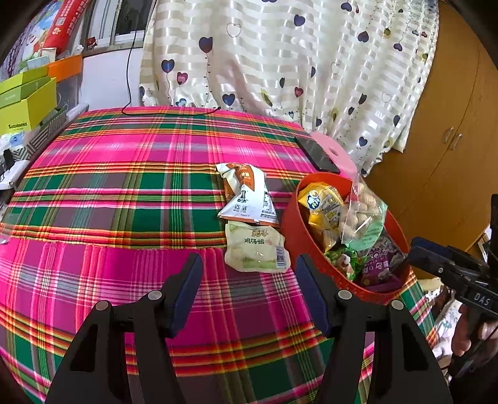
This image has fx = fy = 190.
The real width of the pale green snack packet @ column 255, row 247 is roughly 66 mm.
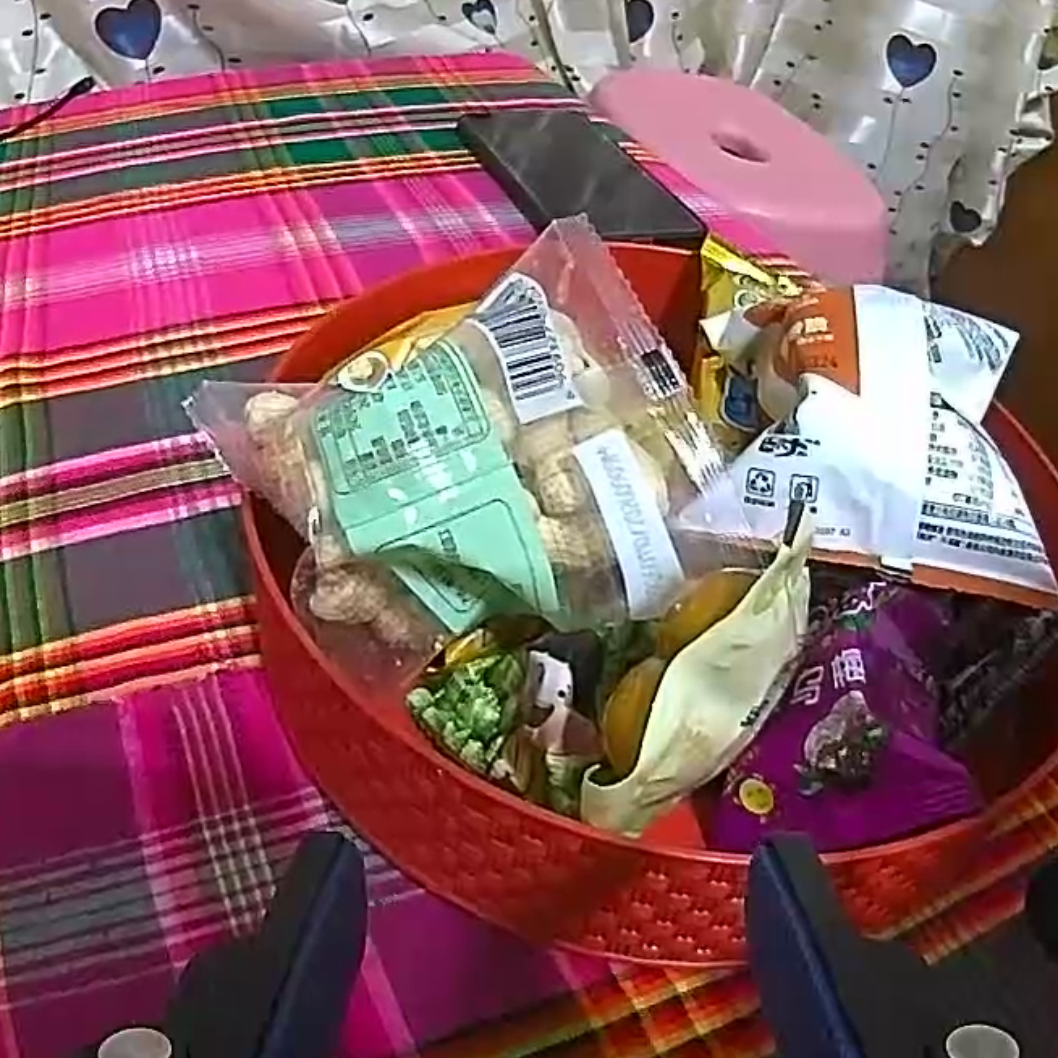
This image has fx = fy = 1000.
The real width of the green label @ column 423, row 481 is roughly 33 mm.
